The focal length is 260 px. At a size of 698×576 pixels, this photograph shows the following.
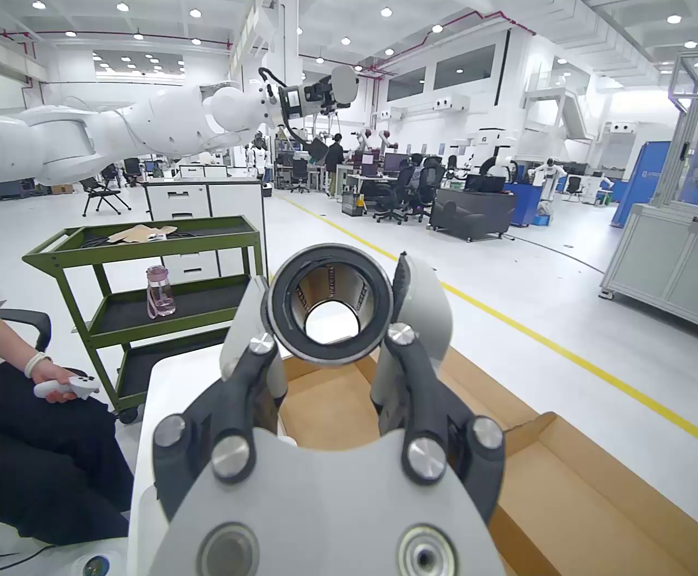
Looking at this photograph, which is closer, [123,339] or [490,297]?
[123,339]

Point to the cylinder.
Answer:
(333, 253)

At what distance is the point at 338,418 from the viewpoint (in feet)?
1.65

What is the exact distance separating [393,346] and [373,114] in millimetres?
7408

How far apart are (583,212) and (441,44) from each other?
4681 mm

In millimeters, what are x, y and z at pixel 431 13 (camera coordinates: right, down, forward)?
(1521, -5058, 4320)

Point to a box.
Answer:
[328,416]

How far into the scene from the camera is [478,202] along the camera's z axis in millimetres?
3162

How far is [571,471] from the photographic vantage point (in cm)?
41.2

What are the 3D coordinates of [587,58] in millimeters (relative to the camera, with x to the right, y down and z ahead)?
(4626, -4397, 4380)

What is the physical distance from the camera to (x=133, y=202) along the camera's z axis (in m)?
4.02

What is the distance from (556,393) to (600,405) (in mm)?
197

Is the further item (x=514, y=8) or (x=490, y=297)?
(x=514, y=8)

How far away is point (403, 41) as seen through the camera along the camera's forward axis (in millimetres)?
5429

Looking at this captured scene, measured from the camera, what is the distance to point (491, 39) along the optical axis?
15.425 ft

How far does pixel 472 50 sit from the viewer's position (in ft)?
16.38

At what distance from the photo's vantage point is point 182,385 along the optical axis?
0.56 meters

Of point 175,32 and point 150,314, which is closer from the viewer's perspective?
point 150,314

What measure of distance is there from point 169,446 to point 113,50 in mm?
9076
